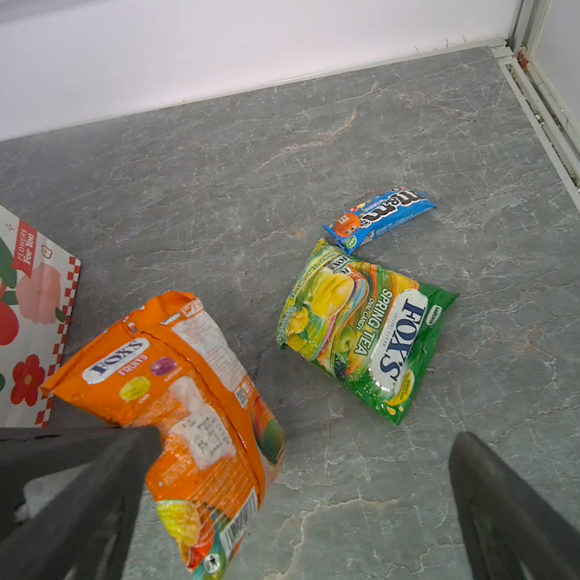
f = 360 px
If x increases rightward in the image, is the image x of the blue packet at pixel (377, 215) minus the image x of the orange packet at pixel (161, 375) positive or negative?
positive

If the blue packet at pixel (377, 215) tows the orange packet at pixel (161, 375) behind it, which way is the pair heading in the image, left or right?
right

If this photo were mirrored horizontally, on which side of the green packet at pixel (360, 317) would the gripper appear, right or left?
right

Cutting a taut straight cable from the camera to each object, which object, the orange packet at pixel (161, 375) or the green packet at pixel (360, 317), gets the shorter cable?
the orange packet

